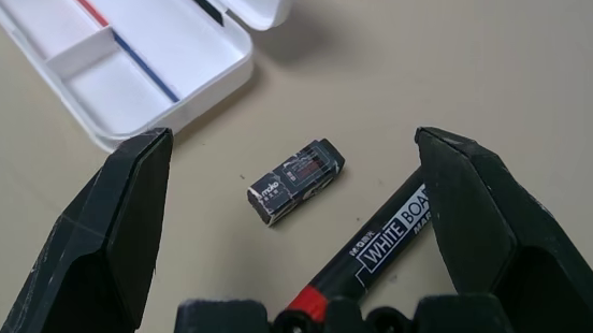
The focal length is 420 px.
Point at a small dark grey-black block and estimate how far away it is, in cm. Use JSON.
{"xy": [294, 179], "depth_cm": 17.6}
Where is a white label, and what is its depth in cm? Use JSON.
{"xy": [379, 247], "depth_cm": 16.2}
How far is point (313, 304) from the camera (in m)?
0.151
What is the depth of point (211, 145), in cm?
19.4
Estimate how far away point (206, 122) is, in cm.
20.1
